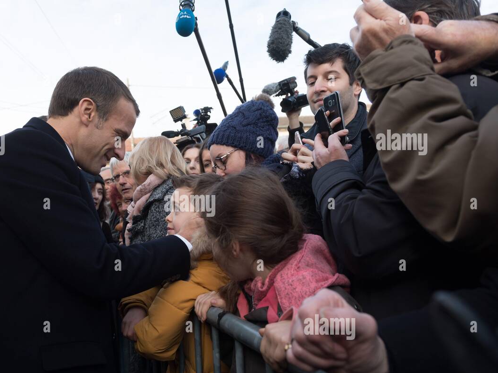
Input: Between the brown jacket sleeve seen at column 167, row 321 and the pink scarf seen at column 299, row 276, which is further from where the shot was taken? Reply in plain English.
Output: Of the two, the pink scarf seen at column 299, row 276 and the brown jacket sleeve seen at column 167, row 321, the farther is the brown jacket sleeve.
Input: Determine whether the man holding smartphone seen at column 320, row 86 or point column 60, row 270 is closer to the camera. Reply in plain English.
Output: In this photo, of the man holding smartphone seen at column 320, row 86 and point column 60, row 270, the one closer to the camera is point column 60, row 270.
Input: How much is the distance from the pink scarf seen at column 299, row 276 to the brown jacket sleeve seen at column 167, row 321? Reply in plain English.
Output: The vector from the pink scarf seen at column 299, row 276 to the brown jacket sleeve seen at column 167, row 321 has a length of 0.47 m.
Input: Estimate the distance that separates the boom microphone seen at column 281, row 37 and the video camera seen at column 192, row 132. Reply in plain English.
Output: Measured in 3D, the distance from the boom microphone seen at column 281, row 37 to the video camera seen at column 192, row 132 is 1.17 m.
Input: please estimate depth for the boom microphone seen at column 281, row 37
Reply in plain English.
Output: The boom microphone seen at column 281, row 37 sits 2.37 m from the camera.
Input: Find the depth of the video camera seen at column 192, row 132. Reply in plain English.
Output: Along the camera's viewing axis, the video camera seen at column 192, row 132 is 3.46 m out.
Input: Please tell me the depth of point column 459, row 267 as seen from the camera. Reply in plain English.
Output: Point column 459, row 267 has a depth from the camera of 1.32 m.
